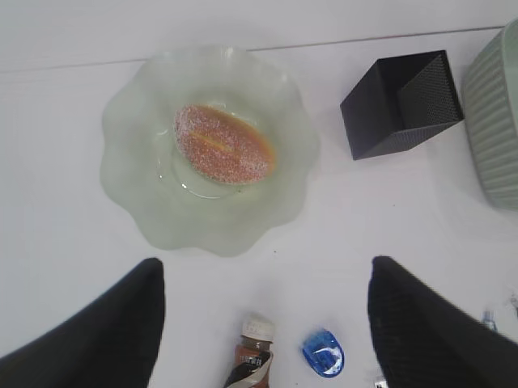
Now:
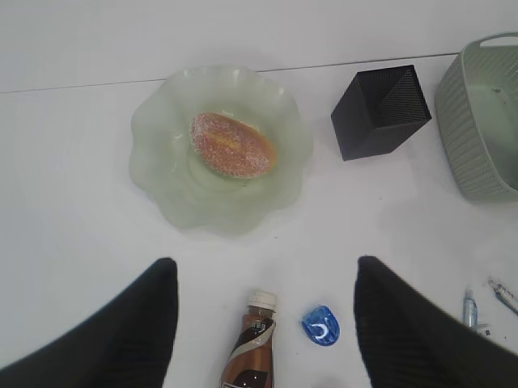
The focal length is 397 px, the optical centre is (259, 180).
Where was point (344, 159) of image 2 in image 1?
[354, 158]
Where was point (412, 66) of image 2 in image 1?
[444, 51]
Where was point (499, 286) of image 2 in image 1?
out of view
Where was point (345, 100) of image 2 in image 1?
[359, 92]
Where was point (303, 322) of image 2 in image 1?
[303, 350]
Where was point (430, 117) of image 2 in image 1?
[462, 117]
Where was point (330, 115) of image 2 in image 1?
[340, 105]
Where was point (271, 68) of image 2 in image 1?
[271, 46]
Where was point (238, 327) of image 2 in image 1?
[230, 358]
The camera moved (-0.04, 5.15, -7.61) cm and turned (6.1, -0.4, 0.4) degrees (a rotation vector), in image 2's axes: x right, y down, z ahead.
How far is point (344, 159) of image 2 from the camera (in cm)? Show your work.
Match in image 1: (354, 158)
Lens distortion: small
Corrected for the turn = (354, 158) rotated by (-6.1, 0.4, -0.4) degrees = (357, 200)
Shift in y = 200 - 159 = 41 px
Pixels from centre = 200 - 180 = 20 px
Depth = (focal length * move down - pixels from centre * move ahead) / shift = (397 * 5.15 - 20 * (-7.61)) / 41 = (2044.55 - (-152.2)) / 41 = 2196.75 / 41 = 53.6 cm
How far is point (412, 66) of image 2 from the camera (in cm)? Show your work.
Match in image 1: (444, 51)
Lens distortion: small
Corrected for the turn = (444, 51) rotated by (-6.1, 0.4, -0.4) degrees = (441, 95)
Shift in x = 441 - 412 = 29 px
Pixels from centre = 441 - 259 = 182 px
Depth = (focal length * move right - pixels from centre * move ahead) / shift = (397 * (-0.04) - 182 * (-7.61)) / 29 = (-15.88 - (-1385.02)) / 29 = 1369.14 / 29 = 47.2 cm
